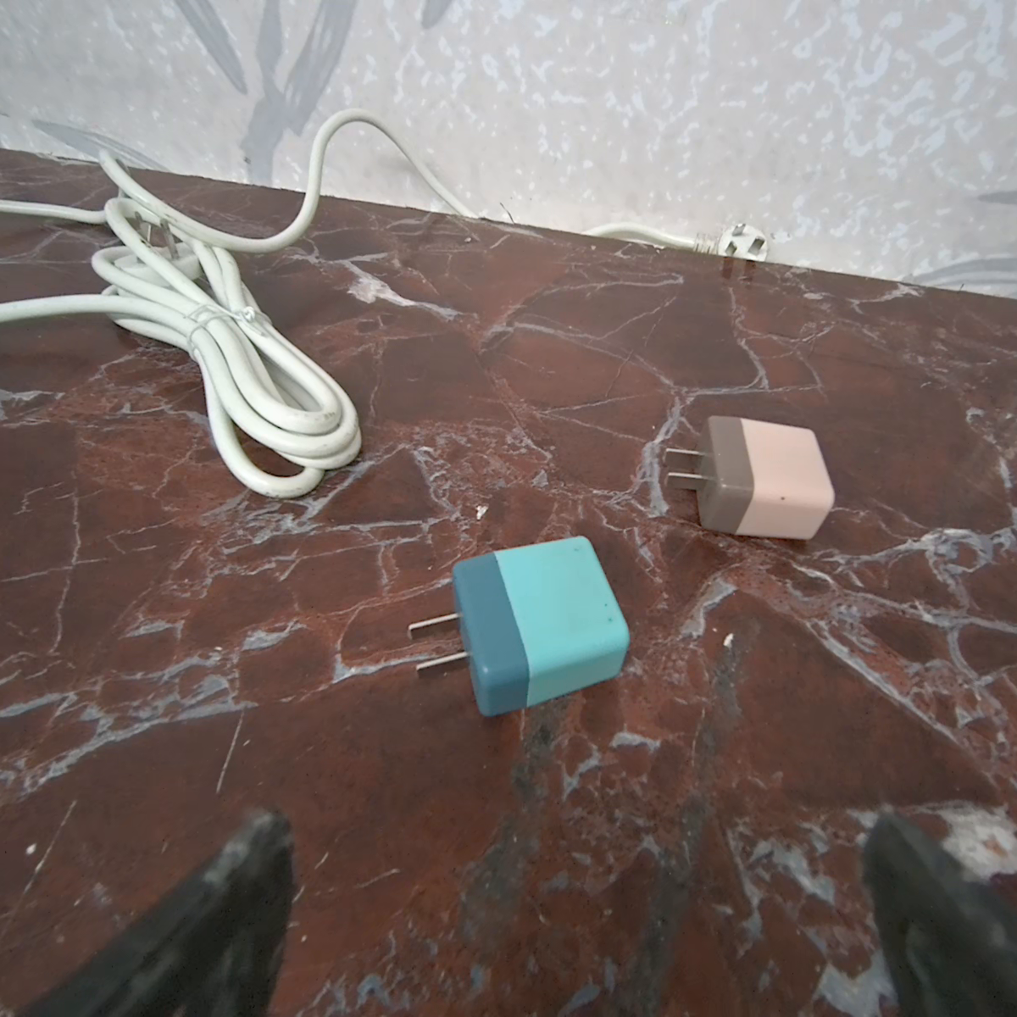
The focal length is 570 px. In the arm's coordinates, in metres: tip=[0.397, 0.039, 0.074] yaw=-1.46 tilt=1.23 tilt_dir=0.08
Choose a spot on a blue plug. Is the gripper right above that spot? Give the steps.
Blue plug: pixel (540, 625)
Spot straight below the gripper: (543, 927)
Gap right in the image ≈ -0.004 m
Gap up in the image ≈ 0.063 m
Image right, in the arm's axes = (cos(yaw), sin(yaw)) = (cos(-1.46), sin(-1.46)) = (0.111, -0.994)
Image up, in the arm's axes = (-sin(yaw), cos(yaw)) = (0.994, 0.111)
Move = gap right × image right + gap up × image up = -0.004 × (0.111, -0.994) + 0.063 × (0.994, 0.111) = (0.062, 0.011) m
Goal = tip + move = (0.397, 0.039) + (0.062, 0.011) = (0.459, 0.050) m
Distance to move = √(0.062² + 0.011²) = 0.063 m
Lined up (within 0.02 m)? 0.063 ≥ 0.02, so no
